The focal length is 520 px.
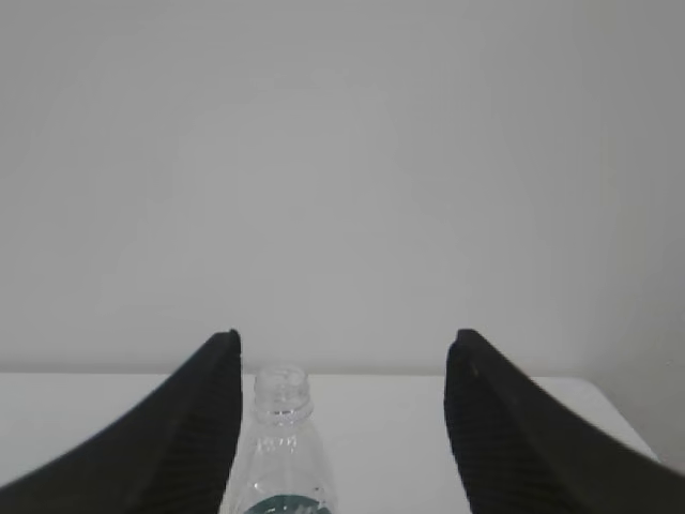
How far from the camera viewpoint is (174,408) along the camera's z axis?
84mm

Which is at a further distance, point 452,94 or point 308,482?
point 452,94

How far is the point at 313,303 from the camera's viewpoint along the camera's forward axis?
0.612m

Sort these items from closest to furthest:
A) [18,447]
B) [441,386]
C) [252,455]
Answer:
[252,455] → [18,447] → [441,386]

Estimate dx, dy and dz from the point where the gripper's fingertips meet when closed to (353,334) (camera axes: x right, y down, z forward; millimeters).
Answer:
(12, 90, 504)

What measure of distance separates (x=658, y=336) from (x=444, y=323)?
24.9 centimetres

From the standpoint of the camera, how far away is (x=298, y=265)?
59.5cm

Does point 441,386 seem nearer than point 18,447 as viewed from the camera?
No

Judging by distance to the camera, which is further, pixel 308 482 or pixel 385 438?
pixel 385 438

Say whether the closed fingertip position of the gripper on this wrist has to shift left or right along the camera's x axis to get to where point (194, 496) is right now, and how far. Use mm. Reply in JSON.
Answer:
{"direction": "left", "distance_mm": 23}

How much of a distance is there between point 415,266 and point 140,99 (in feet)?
1.112

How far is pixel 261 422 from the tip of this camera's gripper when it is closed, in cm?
17.9

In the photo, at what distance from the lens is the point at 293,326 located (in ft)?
2.040

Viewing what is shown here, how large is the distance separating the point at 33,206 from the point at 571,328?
618 millimetres

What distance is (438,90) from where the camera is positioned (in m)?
0.528

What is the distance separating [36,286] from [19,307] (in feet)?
0.120

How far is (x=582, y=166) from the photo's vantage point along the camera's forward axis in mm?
554

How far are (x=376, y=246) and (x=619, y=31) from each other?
0.318 m

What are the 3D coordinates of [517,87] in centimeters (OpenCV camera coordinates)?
(17.2, -15.0, 52.6)

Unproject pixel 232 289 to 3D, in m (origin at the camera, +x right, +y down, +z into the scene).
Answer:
(-0.129, 0.060, 0.605)

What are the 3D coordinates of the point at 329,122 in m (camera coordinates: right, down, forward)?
(-0.016, -0.118, 0.538)

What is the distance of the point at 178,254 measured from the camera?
1.934 feet

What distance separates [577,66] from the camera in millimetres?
519

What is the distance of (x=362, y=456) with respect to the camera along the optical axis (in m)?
0.486

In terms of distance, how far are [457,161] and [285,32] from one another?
21.6 centimetres

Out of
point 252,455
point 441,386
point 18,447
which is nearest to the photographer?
point 252,455

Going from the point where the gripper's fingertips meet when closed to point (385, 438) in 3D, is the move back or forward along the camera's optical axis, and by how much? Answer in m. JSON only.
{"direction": "forward", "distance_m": 0.391}
